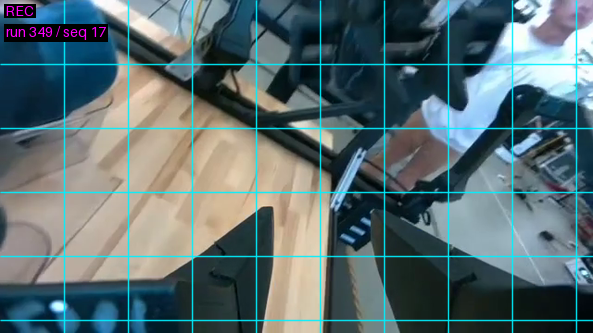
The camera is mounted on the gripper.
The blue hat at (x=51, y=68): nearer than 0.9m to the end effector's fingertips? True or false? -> true
